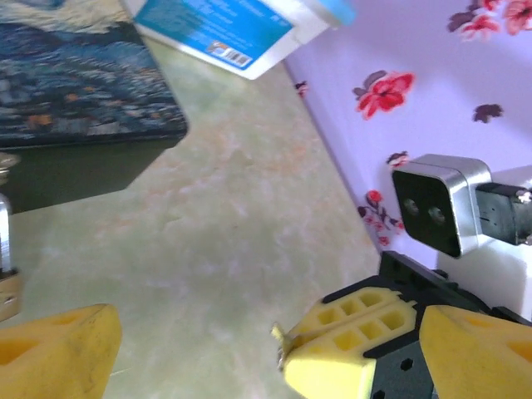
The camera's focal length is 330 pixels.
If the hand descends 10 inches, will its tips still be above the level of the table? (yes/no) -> no
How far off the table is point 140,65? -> 3.4 inches
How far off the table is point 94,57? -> 3.4 inches
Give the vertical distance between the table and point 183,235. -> 0.0 inches
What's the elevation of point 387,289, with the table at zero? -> 6.3 inches
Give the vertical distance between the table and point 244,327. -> 0.0 inches
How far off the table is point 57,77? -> 3.4 inches
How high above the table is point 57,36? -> 3.4 inches
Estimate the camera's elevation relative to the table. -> 9.0 inches
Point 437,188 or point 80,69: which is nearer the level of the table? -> point 80,69
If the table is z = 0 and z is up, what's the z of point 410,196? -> 7.5 inches
